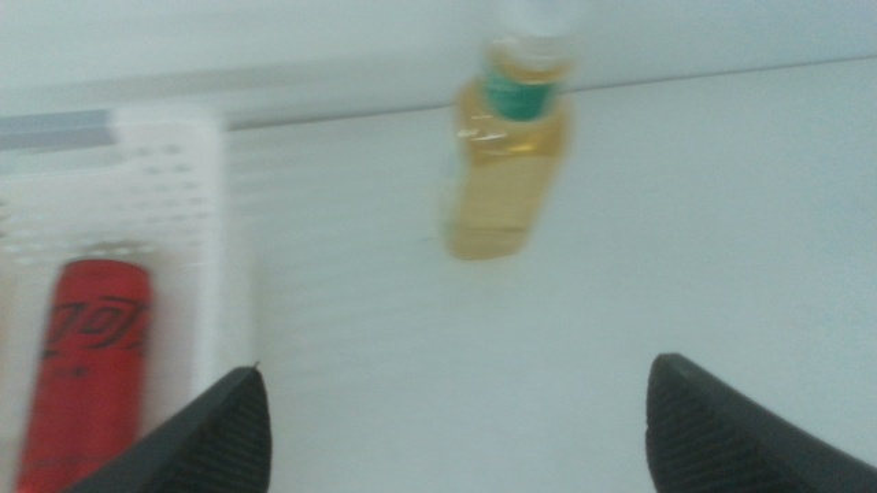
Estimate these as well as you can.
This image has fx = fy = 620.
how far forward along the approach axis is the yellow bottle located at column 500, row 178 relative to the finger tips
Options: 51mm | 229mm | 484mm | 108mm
229mm
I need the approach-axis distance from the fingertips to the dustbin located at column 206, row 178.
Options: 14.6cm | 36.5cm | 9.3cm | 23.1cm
23.1cm
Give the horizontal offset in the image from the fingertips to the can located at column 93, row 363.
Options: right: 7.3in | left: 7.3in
left: 7.3in
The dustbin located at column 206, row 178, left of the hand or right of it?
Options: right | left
left
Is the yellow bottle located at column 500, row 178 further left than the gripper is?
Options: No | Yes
No
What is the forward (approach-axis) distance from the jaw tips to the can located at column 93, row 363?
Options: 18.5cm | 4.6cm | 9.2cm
18.5cm
